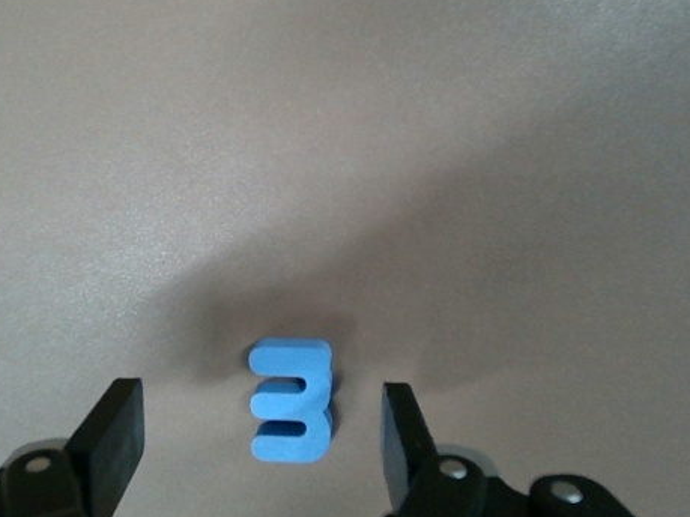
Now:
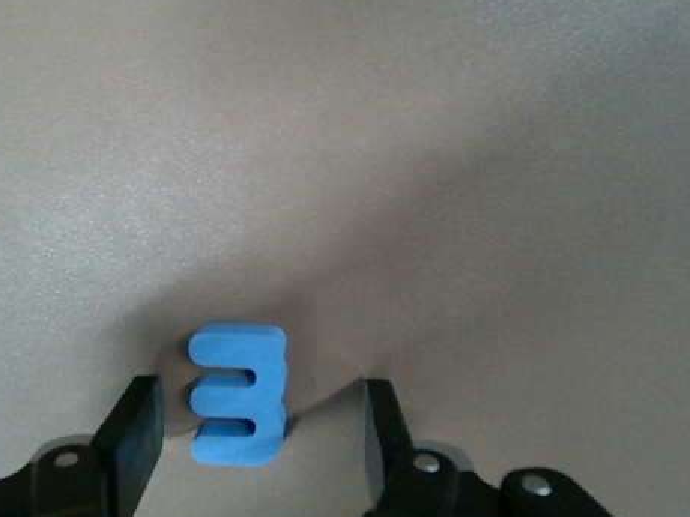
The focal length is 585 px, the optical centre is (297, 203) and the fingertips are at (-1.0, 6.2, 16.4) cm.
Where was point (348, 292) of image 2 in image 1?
[383, 309]
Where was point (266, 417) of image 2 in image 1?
[315, 419]
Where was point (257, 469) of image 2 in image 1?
[308, 466]
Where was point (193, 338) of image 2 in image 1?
[252, 352]
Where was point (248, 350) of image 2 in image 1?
[299, 361]
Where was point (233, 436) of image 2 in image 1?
[287, 436]
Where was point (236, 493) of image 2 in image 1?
[290, 487]
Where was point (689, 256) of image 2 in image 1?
[684, 272]
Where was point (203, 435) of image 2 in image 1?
[261, 435]
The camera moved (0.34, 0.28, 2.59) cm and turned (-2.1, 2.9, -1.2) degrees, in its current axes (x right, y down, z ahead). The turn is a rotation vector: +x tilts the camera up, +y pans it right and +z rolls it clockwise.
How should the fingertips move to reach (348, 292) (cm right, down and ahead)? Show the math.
Match in image 1: (383, 309)
Lens distortion: small
Corrected for the turn = (383, 309) rotated by (2.1, -2.9, 1.2) degrees = (351, 288)
Disparity in y = 288 − 292 = -4 px, too small to triangulate
Depth ≈ 15.2 cm
Right of the camera = (x − centre x) × depth ÷ focal length = (348 − 297) × 15.2 ÷ 585 = 1.3 cm
Down from the camera = (y − centre y) × depth ÷ focal length = (292 − 203) × 15.2 ÷ 585 = 2.3 cm
From the fingertips = (right, down, depth) − fingertips = (1.3, 2.3, 15.2) − (-1.0, 6.2, 16.4) = (2.3, -3.9, -1.2) cm
Would closing now pinch that exact spot? no
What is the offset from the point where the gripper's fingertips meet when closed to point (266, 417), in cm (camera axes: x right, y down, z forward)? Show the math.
Match in image 1: (315, 419)
Lens distortion: small
Corrected for the turn = (315, 419) rotated by (2.1, -2.9, 1.2) degrees = (281, 395)
Disparity in y = 395 − 417 = -22 px
Pixels from centre = 395 − 203 = 192 px
Depth = (focal length × move down − pixels from centre × move ahead) ÷ disparity = (585 × 0.28 − 192 × 2.59) ÷ (-22) = (163.8 − 497.28) ÷ (-22) = -333.48 ÷ (-22) = 15.2 cm
Right of the camera = (x − centre x) × depth ÷ focal length = (266 − 297) × 15.2 ÷ 585 = -0.8 cm
Down from the camera = (y − centre y) × depth ÷ focal length = (417 − 203) × 15.2 ÷ 585 = 5.6 cm
From the fingertips = (right, down, depth) − fingertips = (-0.8, 5.6, 15.2) − (-1.0, 6.2, 16.4) = (0.2, -0.6, -1.2) cm
Would closing now pinch that exact spot? yes
